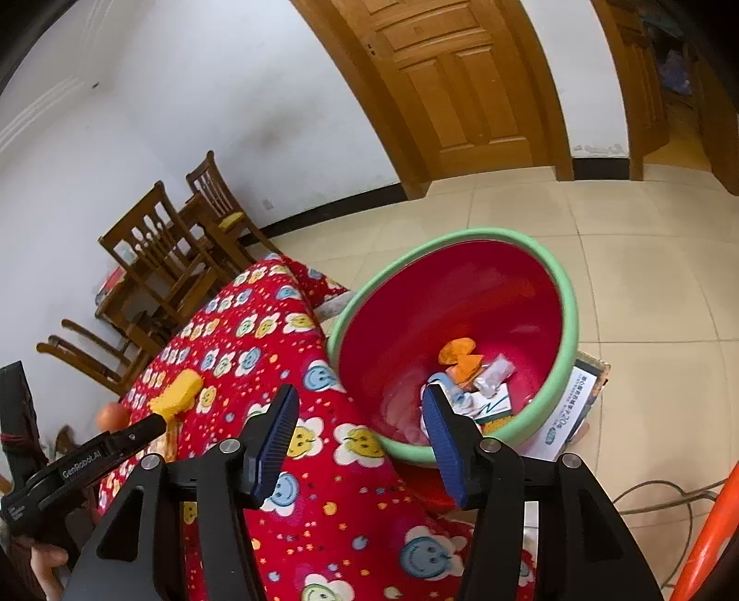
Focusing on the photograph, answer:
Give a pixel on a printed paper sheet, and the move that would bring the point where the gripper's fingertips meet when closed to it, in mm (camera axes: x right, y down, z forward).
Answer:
(570,411), offset (305, 103, 194)

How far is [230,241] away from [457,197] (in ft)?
4.211

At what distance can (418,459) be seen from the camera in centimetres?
18.6

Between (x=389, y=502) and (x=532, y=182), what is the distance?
1570 mm

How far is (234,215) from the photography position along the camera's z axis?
1.625 m

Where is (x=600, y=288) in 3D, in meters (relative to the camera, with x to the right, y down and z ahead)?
(0.758, -0.089, 0.679)

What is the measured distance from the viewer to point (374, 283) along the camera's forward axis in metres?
0.339

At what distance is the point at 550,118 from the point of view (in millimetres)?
860

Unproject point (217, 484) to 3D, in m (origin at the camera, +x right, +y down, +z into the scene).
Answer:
(-0.037, 0.043, 0.057)

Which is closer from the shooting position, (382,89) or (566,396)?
(566,396)

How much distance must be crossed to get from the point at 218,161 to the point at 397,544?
2.466 m

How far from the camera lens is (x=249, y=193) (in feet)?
6.609

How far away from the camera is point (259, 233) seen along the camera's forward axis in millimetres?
1796

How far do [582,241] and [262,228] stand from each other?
2.317 metres

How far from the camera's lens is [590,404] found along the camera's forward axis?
0.317 meters

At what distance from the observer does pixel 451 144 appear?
1385mm

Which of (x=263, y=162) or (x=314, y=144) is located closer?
(x=314, y=144)

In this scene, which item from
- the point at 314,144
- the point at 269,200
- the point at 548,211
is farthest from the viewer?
the point at 269,200
